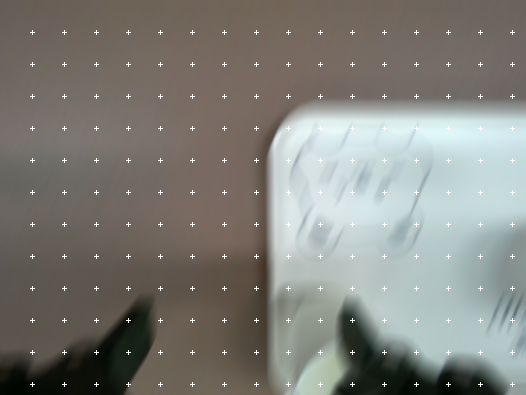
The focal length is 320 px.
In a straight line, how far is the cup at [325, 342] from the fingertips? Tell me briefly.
Distance from the fingertips to the cup at [325, 342]: 5.5 cm.
